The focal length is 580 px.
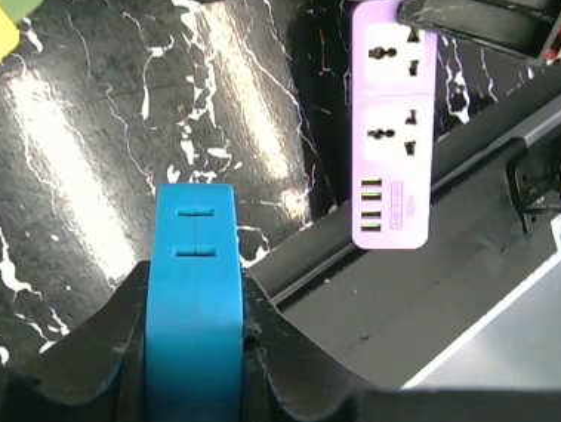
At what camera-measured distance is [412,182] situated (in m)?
0.39

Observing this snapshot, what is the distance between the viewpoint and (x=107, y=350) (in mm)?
84

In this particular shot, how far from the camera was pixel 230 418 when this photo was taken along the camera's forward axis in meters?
0.10

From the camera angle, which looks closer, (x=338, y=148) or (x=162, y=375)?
(x=162, y=375)

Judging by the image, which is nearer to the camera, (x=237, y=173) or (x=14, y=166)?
(x=14, y=166)

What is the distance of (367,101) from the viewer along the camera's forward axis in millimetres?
364

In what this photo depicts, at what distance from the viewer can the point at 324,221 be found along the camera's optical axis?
416 mm

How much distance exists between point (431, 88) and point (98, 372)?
325mm

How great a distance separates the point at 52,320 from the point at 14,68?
0.14 m

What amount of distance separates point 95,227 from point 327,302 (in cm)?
18.0

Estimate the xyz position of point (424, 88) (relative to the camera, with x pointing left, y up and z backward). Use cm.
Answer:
(-8.6, 7.5, -36.3)

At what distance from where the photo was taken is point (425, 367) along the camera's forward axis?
19.07 inches

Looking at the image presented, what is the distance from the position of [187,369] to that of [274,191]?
0.29 meters

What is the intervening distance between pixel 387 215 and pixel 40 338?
9.05 inches

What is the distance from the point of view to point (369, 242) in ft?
1.31

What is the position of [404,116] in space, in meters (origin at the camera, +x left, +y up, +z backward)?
(-0.076, 0.059, -0.369)

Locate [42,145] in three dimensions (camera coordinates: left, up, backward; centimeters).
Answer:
(12.8, 3.5, -29.6)

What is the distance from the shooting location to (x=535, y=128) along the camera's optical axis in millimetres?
523

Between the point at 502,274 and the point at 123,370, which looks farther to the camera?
the point at 502,274

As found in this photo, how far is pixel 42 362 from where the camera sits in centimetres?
7.8

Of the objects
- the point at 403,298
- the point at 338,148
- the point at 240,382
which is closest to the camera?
the point at 240,382

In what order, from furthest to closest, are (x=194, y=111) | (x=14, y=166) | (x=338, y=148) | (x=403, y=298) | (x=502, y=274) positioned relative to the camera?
(x=502, y=274) → (x=403, y=298) → (x=338, y=148) → (x=194, y=111) → (x=14, y=166)

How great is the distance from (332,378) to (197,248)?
44 mm
